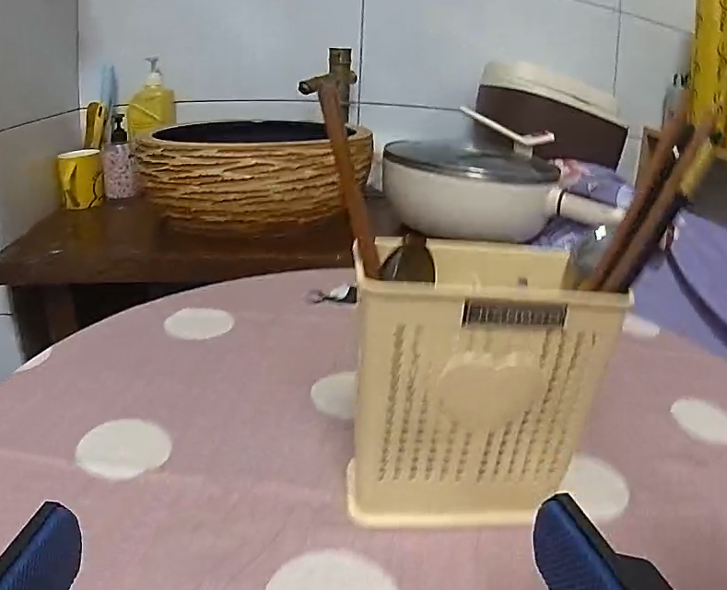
**Question:** Tell me: the spot at pixel (208, 259) or the spot at pixel (457, 54), which is nearer the camera?
**Answer:** the spot at pixel (208, 259)

**Question:** So how far is the spot at pixel (457, 54) from the spot at pixel (346, 184)?
**Answer:** 997 mm

**Question:** Checking: how far is the spot at pixel (565, 36) from my camera right now?
**Answer:** 1126 mm

**Question:** How far does the spot at pixel (652, 469) lie from the point of view of this shot?
**Answer:** 376 mm

**Question:** The spot at pixel (346, 184) closer than the spot at pixel (416, 92)?
**Answer:** yes

**Question:** Now find how far the spot at pixel (565, 36) is from the spot at pixel (652, 469).
**Answer:** 1063 mm

